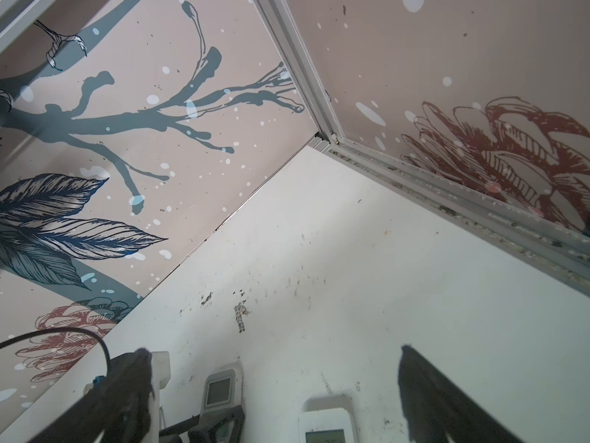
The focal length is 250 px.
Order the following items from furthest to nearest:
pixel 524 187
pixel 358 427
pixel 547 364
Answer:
pixel 524 187 → pixel 358 427 → pixel 547 364

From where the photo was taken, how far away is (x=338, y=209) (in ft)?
1.316

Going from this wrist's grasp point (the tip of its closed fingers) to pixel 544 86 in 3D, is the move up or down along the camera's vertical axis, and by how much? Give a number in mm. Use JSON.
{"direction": "up", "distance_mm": 148}

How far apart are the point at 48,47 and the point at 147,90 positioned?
131 mm

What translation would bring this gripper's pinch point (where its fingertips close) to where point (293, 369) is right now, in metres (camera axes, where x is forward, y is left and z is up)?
(0.200, -0.005, -0.113)

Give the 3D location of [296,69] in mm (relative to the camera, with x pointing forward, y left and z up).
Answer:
(473, 0, 272)

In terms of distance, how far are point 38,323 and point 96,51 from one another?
527 mm

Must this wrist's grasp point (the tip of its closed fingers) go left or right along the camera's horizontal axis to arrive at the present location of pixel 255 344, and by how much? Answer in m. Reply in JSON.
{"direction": "left", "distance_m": 0.046}

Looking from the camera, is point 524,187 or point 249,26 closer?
point 524,187

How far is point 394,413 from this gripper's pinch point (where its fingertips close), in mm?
202

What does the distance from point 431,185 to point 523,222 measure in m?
0.114

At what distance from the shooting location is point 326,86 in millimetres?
488

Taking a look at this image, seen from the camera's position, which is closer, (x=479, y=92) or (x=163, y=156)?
(x=479, y=92)

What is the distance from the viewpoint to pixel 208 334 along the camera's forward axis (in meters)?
0.385

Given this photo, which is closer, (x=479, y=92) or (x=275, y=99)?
(x=479, y=92)

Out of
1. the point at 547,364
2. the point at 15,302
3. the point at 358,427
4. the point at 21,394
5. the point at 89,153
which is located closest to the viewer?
the point at 547,364

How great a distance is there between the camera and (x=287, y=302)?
0.349 meters

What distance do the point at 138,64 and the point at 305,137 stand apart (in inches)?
13.67

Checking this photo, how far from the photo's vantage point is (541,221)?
0.304 metres

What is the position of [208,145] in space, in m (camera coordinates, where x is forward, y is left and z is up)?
(0.492, 0.179, 0.145)

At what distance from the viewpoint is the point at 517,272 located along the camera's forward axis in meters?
0.249

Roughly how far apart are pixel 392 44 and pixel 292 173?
0.901ft

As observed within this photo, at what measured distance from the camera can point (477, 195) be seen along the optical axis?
0.354m

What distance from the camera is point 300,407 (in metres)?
0.269

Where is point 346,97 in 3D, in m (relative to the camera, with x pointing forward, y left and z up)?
(0.454, -0.091, 0.209)

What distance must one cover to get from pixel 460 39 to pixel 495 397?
0.282 m

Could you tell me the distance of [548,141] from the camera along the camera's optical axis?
239mm
